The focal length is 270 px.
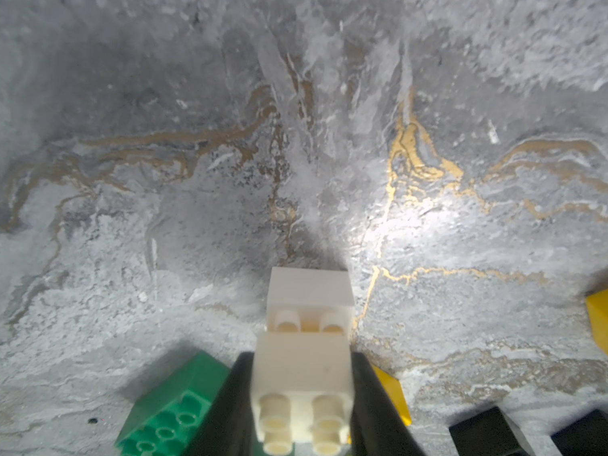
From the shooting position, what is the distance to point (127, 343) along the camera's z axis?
133 millimetres

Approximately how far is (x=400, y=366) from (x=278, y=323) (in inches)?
3.03

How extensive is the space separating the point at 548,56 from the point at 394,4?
4.7cm

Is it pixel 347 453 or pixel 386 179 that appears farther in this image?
pixel 347 453

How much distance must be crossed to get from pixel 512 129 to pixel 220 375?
0.151 meters

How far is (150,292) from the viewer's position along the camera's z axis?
11.8 centimetres

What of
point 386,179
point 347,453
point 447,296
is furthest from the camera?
point 347,453

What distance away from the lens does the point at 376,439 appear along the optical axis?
63 mm

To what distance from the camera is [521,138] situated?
0.282ft

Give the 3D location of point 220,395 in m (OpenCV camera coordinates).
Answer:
(-0.023, 0.043, 0.077)

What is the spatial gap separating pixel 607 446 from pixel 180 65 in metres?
0.256

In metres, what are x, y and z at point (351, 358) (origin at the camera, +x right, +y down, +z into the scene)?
(0.016, 0.040, 0.092)

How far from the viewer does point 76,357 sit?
138mm

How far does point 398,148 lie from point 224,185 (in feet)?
0.197

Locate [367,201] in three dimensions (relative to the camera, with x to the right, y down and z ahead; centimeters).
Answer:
(2.3, -0.9, 9.7)

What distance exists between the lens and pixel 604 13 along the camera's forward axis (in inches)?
2.78

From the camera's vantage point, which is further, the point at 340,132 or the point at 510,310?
the point at 510,310

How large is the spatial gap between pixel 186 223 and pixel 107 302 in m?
0.056

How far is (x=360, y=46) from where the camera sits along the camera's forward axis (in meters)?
0.075

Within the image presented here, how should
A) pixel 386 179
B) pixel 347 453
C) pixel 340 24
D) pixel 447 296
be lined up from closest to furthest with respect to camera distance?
1. pixel 340 24
2. pixel 386 179
3. pixel 447 296
4. pixel 347 453

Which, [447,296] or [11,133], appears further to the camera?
[447,296]

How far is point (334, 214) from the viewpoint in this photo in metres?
0.099

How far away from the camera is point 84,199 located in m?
0.098
